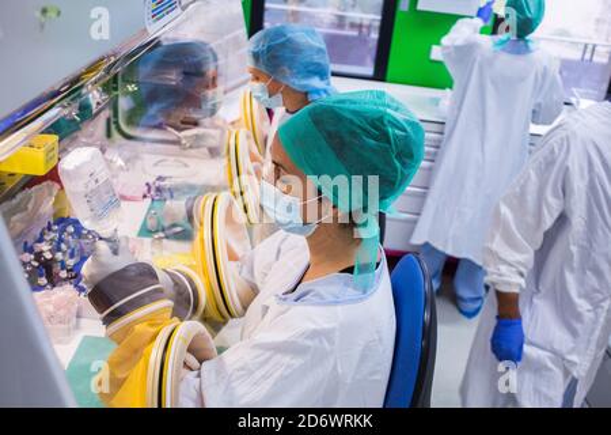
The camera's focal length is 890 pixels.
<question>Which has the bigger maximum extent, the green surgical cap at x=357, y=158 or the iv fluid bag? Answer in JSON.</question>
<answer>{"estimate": "green surgical cap"}</answer>
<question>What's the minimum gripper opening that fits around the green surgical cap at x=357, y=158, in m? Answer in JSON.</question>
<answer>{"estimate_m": 0.23}</answer>
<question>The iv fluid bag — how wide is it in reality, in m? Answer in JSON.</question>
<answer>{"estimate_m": 0.10}</answer>
